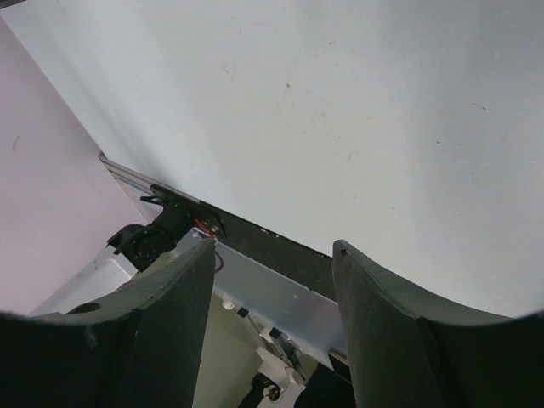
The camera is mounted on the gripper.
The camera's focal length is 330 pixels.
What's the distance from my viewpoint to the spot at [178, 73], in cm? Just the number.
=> 35.9
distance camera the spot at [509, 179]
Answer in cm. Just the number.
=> 21.9
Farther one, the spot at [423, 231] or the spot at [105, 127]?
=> spot at [105, 127]
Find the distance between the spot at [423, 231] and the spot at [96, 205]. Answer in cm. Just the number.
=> 78.7
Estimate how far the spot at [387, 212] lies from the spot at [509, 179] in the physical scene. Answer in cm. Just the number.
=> 11.1
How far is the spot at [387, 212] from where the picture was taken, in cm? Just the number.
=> 31.5
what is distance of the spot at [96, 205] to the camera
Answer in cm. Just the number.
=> 82.8
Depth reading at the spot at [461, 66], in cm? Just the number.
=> 18.8
